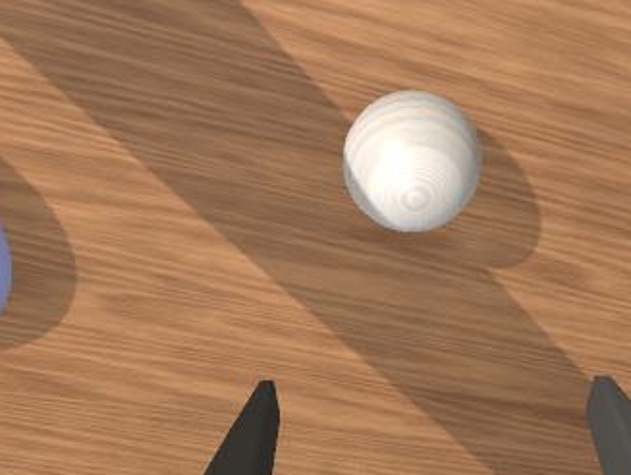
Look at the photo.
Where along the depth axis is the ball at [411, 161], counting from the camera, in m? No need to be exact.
0.23
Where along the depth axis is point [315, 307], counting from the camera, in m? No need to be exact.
0.35
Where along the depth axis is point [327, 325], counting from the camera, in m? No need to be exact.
0.35
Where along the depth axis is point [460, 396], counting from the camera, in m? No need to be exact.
0.38
